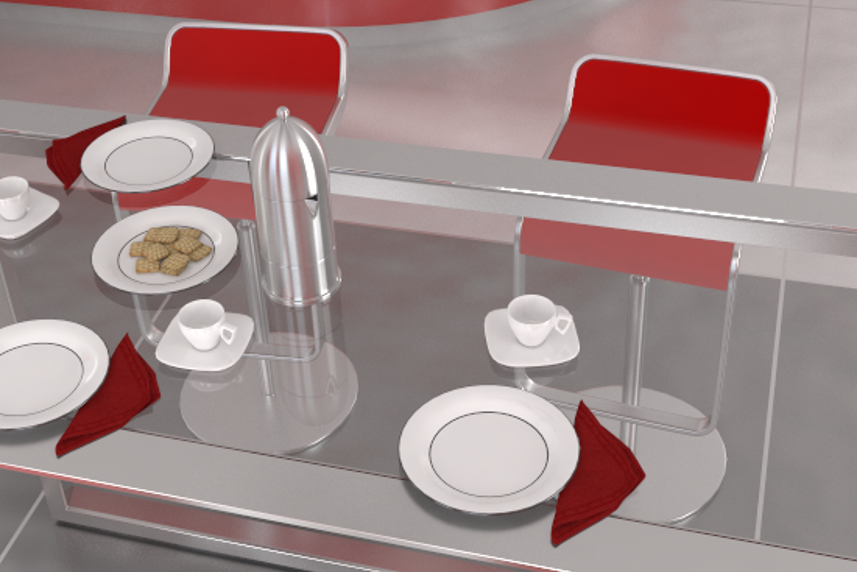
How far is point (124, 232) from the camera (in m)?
2.012
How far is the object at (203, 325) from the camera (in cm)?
183.1
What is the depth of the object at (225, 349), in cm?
185.0
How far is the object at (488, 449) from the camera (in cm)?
165.3
